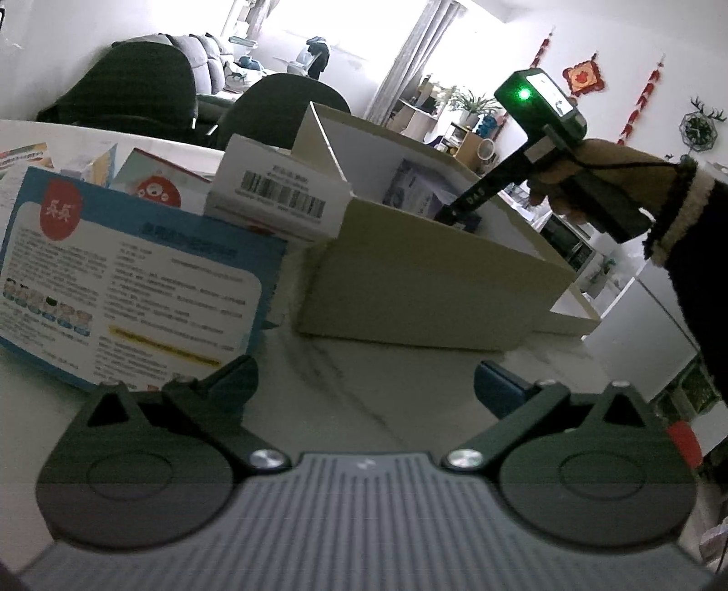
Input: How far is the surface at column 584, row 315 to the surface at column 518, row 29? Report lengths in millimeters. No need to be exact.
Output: 3844 millimetres.
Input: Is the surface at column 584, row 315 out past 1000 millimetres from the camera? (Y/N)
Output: N.
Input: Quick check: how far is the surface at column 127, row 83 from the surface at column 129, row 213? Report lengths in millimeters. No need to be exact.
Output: 1028 millimetres.
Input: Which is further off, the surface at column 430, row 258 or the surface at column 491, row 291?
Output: The surface at column 491, row 291.
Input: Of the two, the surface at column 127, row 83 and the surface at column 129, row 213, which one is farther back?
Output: The surface at column 127, row 83.
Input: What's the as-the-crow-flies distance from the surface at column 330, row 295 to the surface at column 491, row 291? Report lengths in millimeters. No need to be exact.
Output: 130 millimetres.
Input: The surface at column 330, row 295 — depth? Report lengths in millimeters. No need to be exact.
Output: 227 millimetres.
